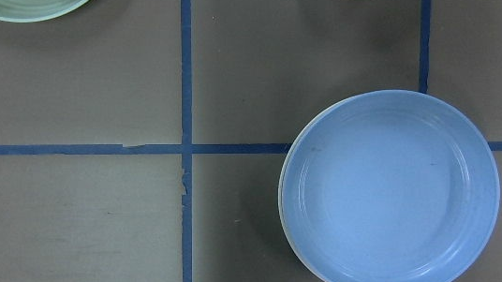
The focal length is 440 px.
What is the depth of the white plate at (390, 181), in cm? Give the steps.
Physical size: about 21.5 cm
Edge pixels: (282, 224), (495, 164)
Size in pixels = sqrt((495 - 282)^2 + (224 - 164)^2) = 221 px
Depth = focal length * physical size / size in pixels = 440 * 21.5 / 221 = 42.8 cm
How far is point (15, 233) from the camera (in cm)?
44.9
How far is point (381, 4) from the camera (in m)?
0.446
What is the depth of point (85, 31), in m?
0.436
